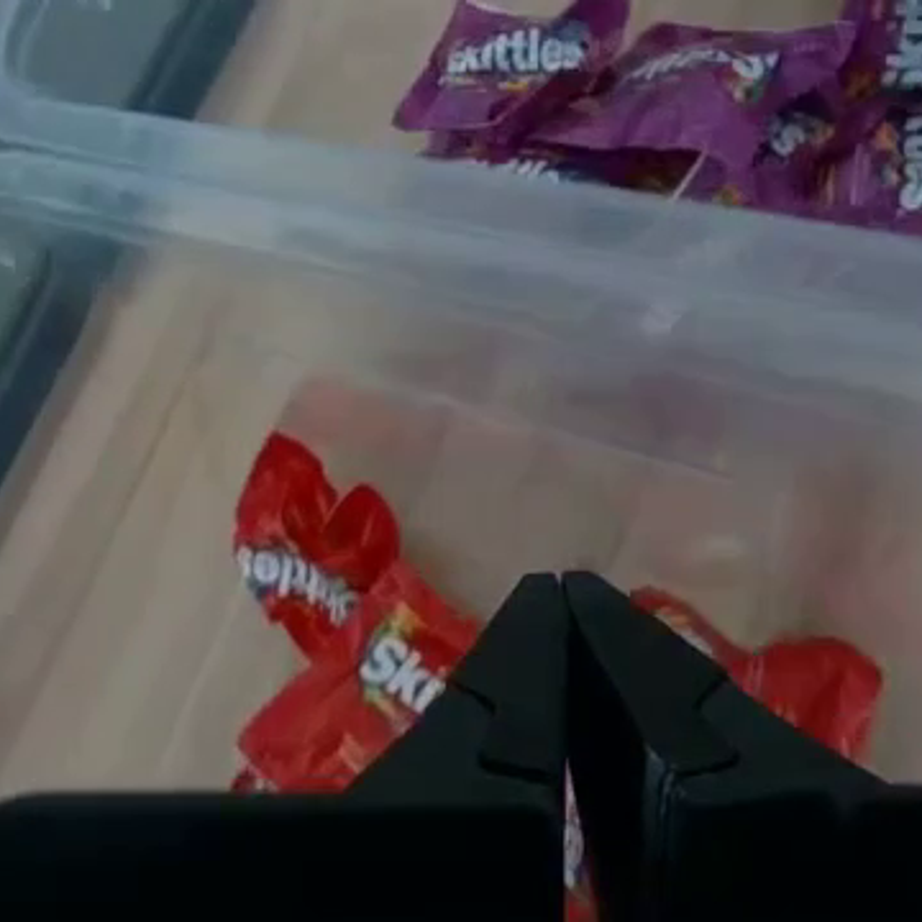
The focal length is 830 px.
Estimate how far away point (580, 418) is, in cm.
27.5
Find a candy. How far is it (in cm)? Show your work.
Pixel: (316, 539)
Opposite edges: (240, 498), (363, 590)
Size in the image = √((363 − 240)² + (590 − 498)²) = 154 px
Physical size ≈ 5.1 cm
Depth = focal length × physical size / size in the image = 830 × 5.1 / 154 = 27.5 cm
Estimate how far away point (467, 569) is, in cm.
27.1
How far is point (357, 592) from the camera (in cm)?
26.1
